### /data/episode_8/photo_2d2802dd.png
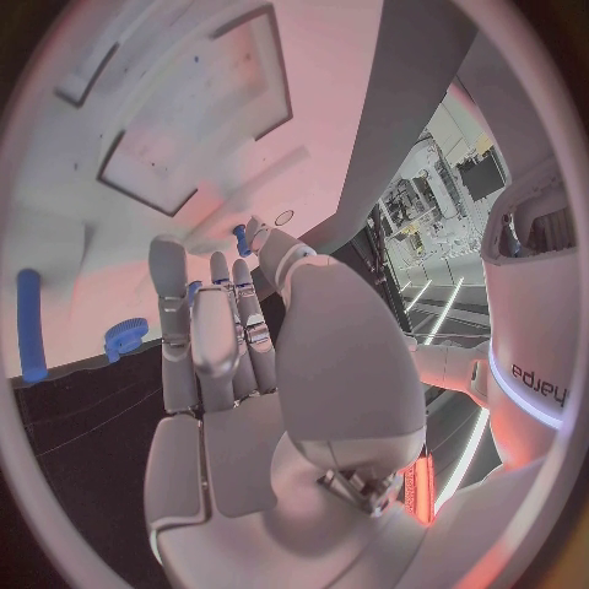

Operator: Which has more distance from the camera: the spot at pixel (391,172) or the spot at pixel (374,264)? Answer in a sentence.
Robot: The spot at pixel (374,264) is further.
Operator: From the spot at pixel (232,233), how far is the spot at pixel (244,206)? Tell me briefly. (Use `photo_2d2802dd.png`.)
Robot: roughly 2.9 cm
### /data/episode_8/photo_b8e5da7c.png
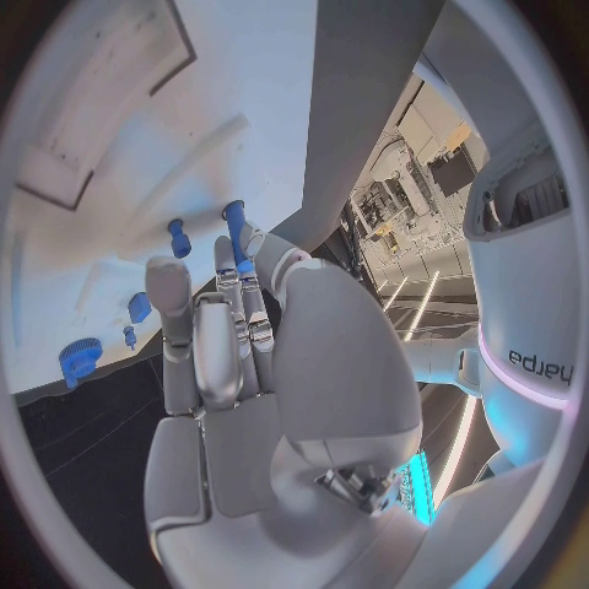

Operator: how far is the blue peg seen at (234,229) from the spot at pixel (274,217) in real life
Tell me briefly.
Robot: About 9.8 cm.
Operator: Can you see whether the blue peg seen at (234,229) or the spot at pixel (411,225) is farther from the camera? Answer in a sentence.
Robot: The spot at pixel (411,225) is farther.
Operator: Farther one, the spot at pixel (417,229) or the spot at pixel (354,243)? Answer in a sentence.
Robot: The more distant is the spot at pixel (417,229).
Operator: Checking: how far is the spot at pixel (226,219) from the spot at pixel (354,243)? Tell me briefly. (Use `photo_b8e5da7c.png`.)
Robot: 61.9 cm
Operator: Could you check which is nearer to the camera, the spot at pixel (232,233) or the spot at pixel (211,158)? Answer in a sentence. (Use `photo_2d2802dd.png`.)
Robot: The spot at pixel (211,158) is nearer the lens.
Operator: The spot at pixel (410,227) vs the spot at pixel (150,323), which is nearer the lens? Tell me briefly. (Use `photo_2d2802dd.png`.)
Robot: Going with the spot at pixel (150,323).
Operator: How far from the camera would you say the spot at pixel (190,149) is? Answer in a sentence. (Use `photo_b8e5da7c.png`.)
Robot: It's 6.8 cm away.
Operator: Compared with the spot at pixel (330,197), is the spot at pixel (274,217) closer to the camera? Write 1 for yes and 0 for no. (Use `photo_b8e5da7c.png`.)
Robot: 1
